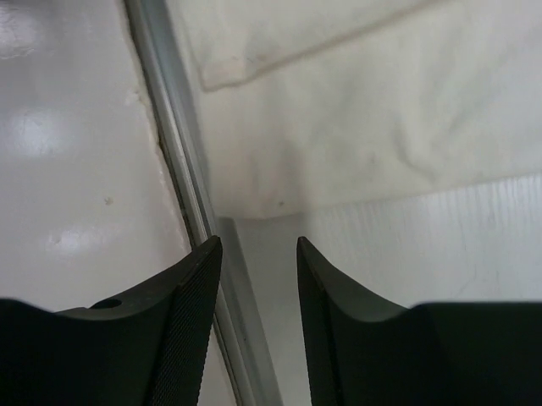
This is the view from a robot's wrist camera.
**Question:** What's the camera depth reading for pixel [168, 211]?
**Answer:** Roughly 19.8 cm.

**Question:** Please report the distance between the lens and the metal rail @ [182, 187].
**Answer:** Estimated at 19.7 cm.

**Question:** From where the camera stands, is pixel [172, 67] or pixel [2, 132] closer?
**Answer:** Looks like pixel [172, 67].

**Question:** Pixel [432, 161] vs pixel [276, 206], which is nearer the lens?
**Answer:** pixel [432, 161]

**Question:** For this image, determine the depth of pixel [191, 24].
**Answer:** I'd estimate 17.5 cm.

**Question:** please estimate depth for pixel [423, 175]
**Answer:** About 16.2 cm.

